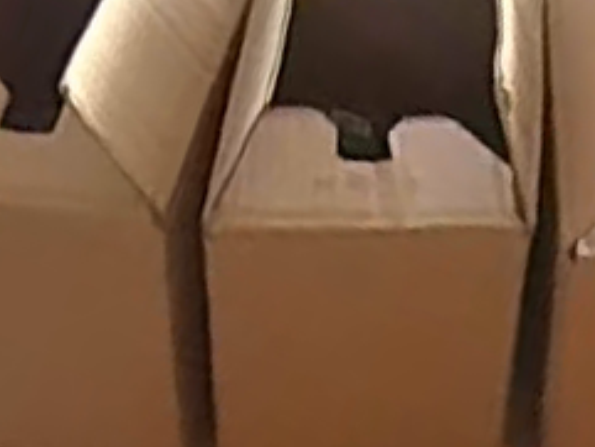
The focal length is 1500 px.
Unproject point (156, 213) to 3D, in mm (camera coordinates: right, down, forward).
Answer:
(-55, -4, 592)

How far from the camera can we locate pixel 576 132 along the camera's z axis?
604 millimetres

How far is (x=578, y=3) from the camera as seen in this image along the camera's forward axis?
2.171 feet

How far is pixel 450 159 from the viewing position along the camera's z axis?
617 mm

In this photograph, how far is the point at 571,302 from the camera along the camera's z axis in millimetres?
613

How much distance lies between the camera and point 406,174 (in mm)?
610

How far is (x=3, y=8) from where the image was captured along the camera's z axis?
71.8 centimetres

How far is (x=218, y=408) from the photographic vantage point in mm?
677

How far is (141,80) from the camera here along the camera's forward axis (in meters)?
0.606

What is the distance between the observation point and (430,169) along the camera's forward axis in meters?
0.612
